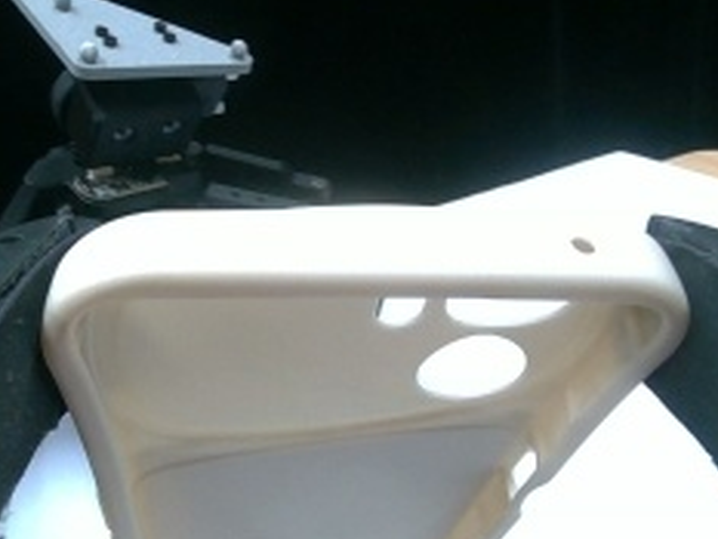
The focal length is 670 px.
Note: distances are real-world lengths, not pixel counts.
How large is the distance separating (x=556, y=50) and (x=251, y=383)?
1.321m

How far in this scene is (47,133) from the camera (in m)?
0.955

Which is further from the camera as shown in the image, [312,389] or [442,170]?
[442,170]

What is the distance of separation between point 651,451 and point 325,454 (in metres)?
0.222

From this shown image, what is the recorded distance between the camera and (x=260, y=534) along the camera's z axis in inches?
4.52

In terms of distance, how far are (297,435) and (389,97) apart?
1133 millimetres

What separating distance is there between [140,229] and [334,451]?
1.81 inches

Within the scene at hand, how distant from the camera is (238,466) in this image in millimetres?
98

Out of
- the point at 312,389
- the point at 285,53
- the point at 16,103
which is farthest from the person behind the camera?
the point at 285,53

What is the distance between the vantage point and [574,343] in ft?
0.317

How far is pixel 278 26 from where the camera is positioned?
1.042 metres

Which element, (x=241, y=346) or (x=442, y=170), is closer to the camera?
(x=241, y=346)

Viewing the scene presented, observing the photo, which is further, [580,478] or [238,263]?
[580,478]

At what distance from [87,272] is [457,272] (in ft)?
0.135

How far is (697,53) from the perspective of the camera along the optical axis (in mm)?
1322

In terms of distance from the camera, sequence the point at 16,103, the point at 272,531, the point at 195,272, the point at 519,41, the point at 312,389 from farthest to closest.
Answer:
the point at 519,41 → the point at 16,103 → the point at 272,531 → the point at 312,389 → the point at 195,272

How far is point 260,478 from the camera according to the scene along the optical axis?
0.102m

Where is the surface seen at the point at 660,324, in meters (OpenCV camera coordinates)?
(0.038, 0.007, 0.088)

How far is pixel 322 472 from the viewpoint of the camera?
0.345ft

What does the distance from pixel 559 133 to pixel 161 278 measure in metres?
1.378

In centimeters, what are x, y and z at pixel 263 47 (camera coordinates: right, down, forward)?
(-15.4, -35.7, 104.4)

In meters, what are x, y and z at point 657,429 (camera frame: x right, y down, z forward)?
(0.123, 0.066, 0.291)

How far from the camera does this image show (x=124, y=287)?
0.070m
